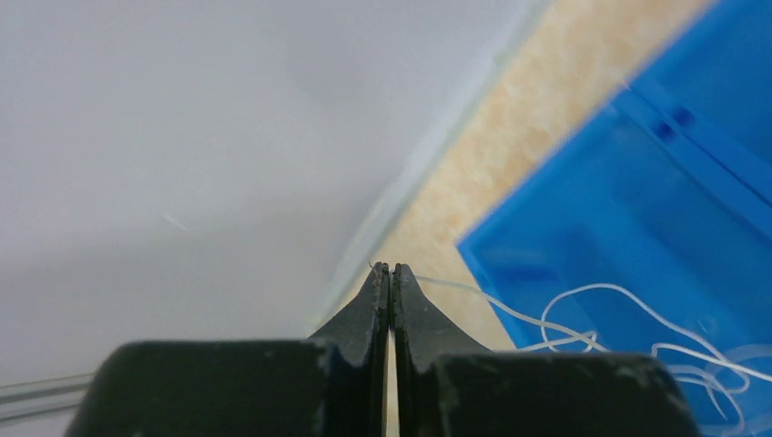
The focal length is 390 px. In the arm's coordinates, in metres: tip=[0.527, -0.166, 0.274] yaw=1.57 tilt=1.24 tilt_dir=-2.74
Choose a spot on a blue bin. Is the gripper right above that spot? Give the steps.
Blue bin: at (639, 214)
Where the gripper would land: (627, 281)
Offset right in the picture ≈ 0.014 m
Offset up in the picture ≈ 0.052 m
Picture right, in the arm's axes = (cos(yaw), sin(yaw)) = (cos(1.57), sin(1.57)) = (0.001, 1.000)
Picture up, in the arm's axes = (-sin(yaw), cos(yaw)) = (-1.000, 0.001)
Move = offset right × picture right + offset up × picture up = 0.014 × (0.001, 1.000) + 0.052 × (-1.000, 0.001) = (-0.052, 0.014) m
Goal = tip + move = (0.527, -0.166) + (-0.052, 0.014) = (0.475, -0.152) m
Distance to move = √((-0.052)² + 0.014²) = 0.054 m
Lined up (within 0.02 m)? 0.054 ≥ 0.02, so no
